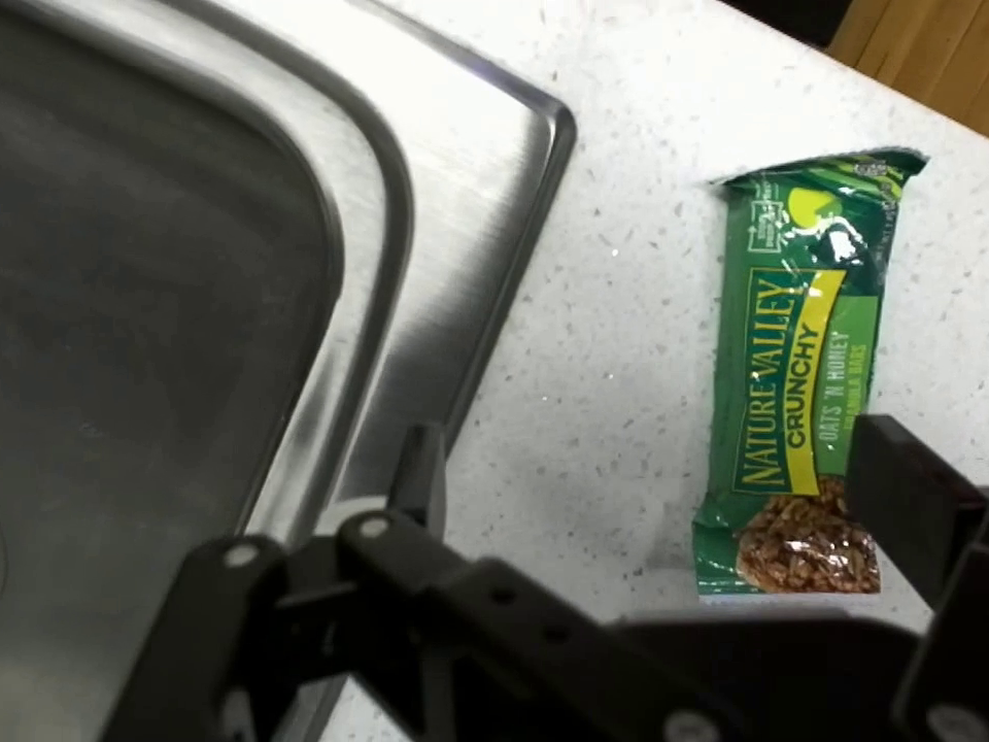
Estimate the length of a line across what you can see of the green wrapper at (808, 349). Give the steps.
Actual size ~ 12.6 cm
Endpoints: (786, 590), (826, 158)
Size in pixels = sqrt((826 - 786)**2 + (590 - 158)**2) = 434 px
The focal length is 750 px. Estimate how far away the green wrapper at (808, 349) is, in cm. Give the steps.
Distance from the camera = focal length * actual size / size in pixels = 750 * 12.6 / 434 = 21.8 cm
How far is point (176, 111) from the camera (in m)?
0.33
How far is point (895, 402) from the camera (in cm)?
23.7
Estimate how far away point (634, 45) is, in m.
0.21
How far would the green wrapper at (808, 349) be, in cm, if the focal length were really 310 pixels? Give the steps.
Distance from the camera = focal length * actual size / size in pixels = 310 * 12.6 / 434 = 9.0 cm
